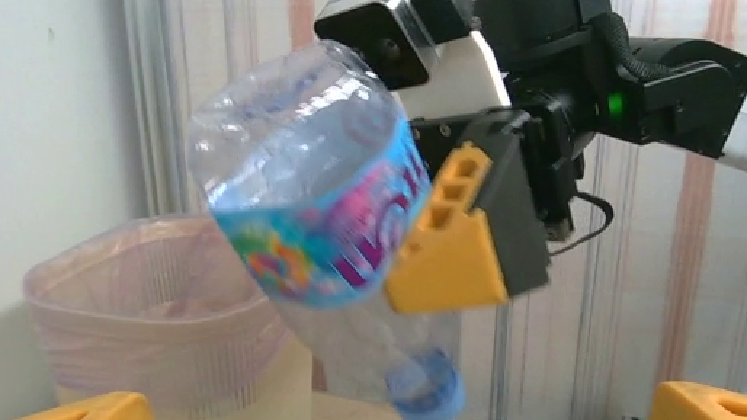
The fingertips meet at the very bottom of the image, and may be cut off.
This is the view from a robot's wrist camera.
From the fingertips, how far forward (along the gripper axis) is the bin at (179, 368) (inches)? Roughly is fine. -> Roughly 12 in ahead of the tips.
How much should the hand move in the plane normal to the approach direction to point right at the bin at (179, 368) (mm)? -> Move 183 mm to the left and 265 mm down.
